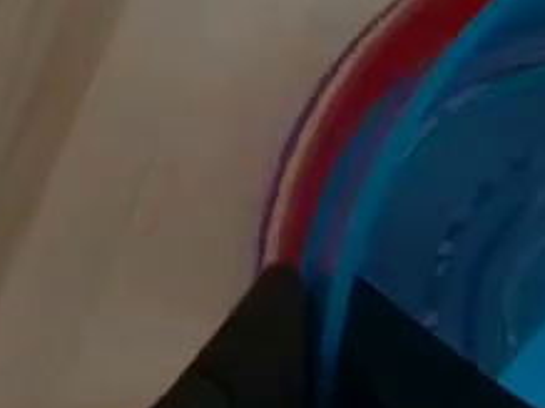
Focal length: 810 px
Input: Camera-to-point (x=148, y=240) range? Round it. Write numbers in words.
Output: seventeen centimetres
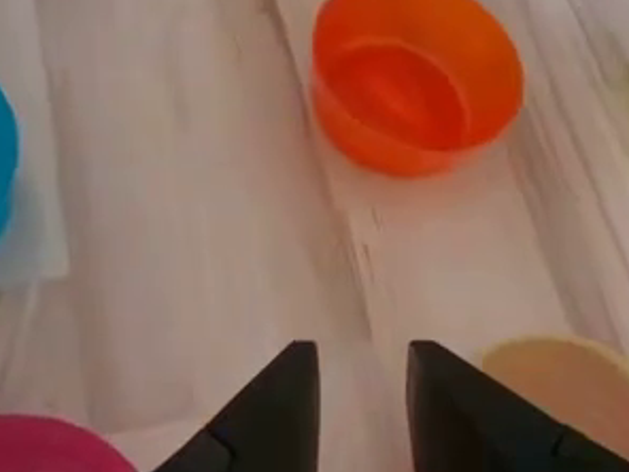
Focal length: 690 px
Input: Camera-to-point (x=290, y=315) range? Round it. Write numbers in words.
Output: thirty-four centimetres
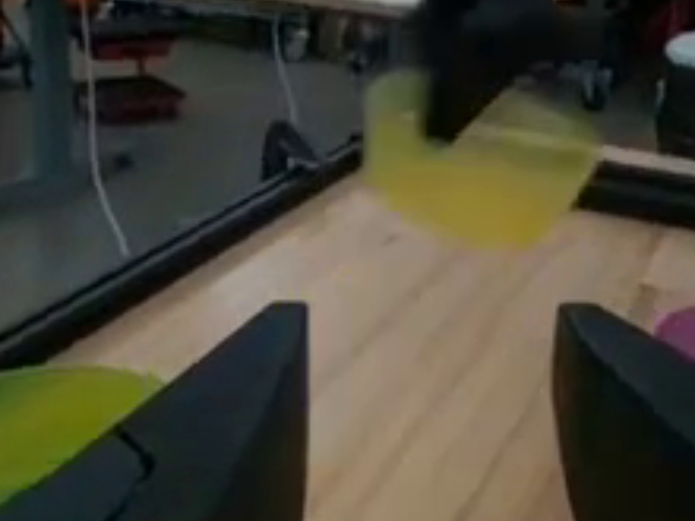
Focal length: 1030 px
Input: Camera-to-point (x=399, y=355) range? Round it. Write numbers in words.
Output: fifty-two centimetres
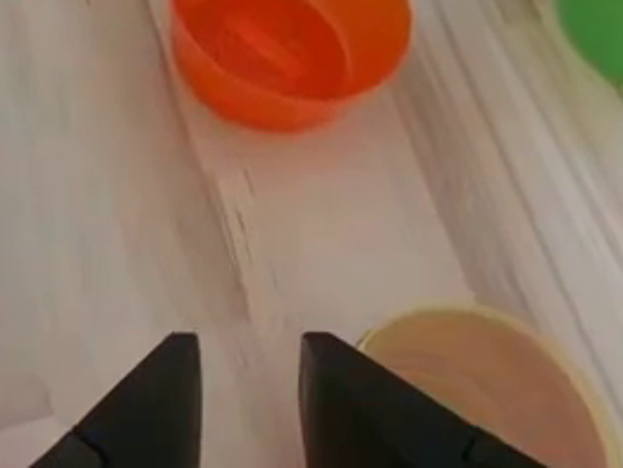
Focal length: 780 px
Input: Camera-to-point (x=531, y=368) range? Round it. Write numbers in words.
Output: thirty-four centimetres
